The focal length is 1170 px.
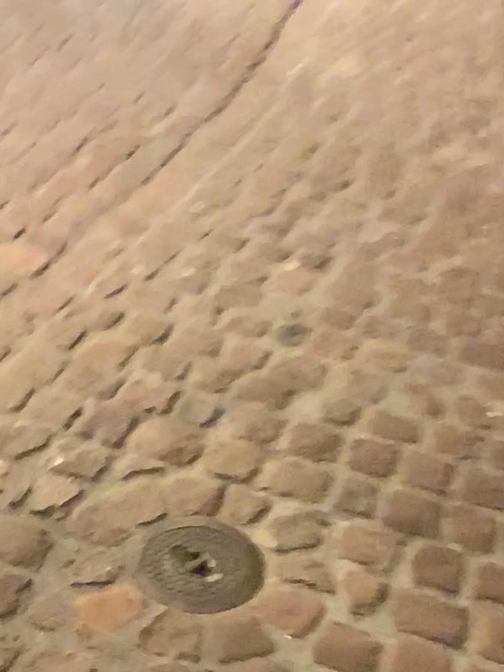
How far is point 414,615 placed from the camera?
67.2 inches

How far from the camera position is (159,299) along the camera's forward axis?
2.38m

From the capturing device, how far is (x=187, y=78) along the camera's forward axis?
340 cm

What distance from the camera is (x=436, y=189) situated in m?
2.99

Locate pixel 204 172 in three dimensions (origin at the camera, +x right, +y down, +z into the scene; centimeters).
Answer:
(-12, -40, 291)

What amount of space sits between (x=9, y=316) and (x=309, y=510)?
75 cm

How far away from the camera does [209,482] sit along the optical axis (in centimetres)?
192

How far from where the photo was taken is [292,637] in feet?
5.38

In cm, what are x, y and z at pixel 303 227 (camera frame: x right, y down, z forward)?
(12, -25, 273)

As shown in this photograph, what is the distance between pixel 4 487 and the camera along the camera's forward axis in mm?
1838

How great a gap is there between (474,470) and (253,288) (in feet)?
2.20

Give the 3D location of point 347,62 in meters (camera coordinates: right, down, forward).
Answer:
(0.29, -0.84, 3.71)

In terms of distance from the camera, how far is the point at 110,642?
5.23ft

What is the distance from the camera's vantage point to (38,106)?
3.07 meters
